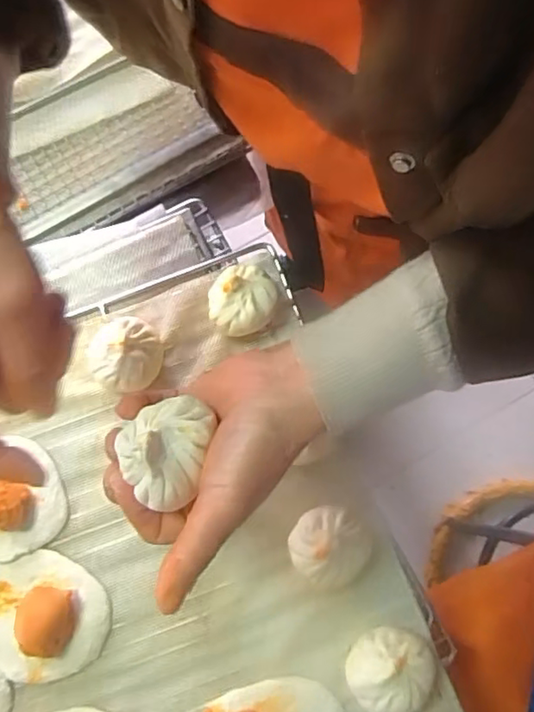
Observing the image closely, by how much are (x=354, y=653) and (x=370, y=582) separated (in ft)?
0.16

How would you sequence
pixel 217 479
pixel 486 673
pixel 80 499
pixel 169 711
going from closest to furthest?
pixel 217 479
pixel 169 711
pixel 80 499
pixel 486 673

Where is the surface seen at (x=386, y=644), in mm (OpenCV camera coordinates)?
(78, 188, 392)

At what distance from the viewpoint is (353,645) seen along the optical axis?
0.41 metres

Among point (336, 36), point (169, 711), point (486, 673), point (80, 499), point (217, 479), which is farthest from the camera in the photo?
point (486, 673)

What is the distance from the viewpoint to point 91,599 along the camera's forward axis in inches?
16.74

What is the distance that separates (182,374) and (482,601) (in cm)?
34.7

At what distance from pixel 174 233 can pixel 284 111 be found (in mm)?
240

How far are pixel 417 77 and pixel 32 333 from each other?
189mm

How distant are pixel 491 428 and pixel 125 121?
956 mm

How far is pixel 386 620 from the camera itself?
420mm

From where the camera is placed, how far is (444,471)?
1223 millimetres

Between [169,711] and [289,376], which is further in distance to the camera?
[169,711]

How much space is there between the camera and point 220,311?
1.471 feet

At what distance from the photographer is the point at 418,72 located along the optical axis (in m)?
0.19

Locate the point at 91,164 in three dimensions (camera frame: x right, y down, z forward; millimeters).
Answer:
(-160, -174, 542)

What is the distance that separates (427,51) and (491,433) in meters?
1.13

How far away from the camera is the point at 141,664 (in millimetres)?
416

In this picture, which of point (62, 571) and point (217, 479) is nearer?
point (217, 479)

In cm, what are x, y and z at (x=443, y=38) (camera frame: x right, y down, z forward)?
(5.3, -9.5, 17.8)

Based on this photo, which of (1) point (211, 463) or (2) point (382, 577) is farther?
(2) point (382, 577)

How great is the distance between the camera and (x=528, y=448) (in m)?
1.16

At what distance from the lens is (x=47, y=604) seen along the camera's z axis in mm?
410
